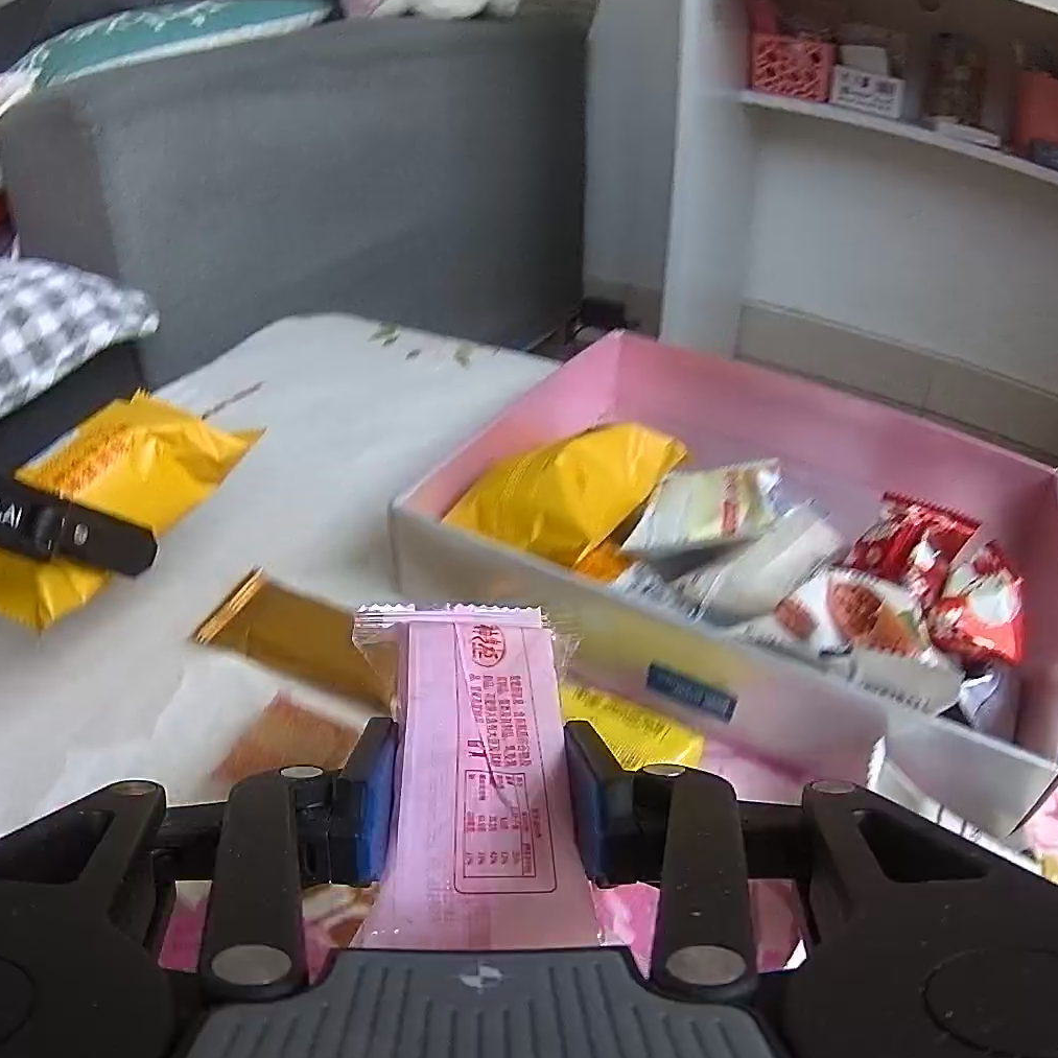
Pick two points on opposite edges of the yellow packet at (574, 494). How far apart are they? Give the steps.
Actual size ~ 4.3 cm
Opposite edges: (533, 451), (611, 532)
Size in pixels = sqrt((611 - 533)**2 + (532 - 451)**2) = 112 px
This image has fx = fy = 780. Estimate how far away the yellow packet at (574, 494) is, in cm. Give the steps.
Distance from the camera = focal length * actual size / size in pixels = 780 * 4.3 / 112 = 29.9 cm
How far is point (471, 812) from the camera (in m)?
0.117
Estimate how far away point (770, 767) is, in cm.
24.0
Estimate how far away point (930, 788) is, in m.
0.208
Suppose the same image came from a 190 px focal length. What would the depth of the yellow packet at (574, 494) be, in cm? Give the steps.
Distance from the camera = focal length * actual size / size in pixels = 190 * 4.3 / 112 = 7.3 cm
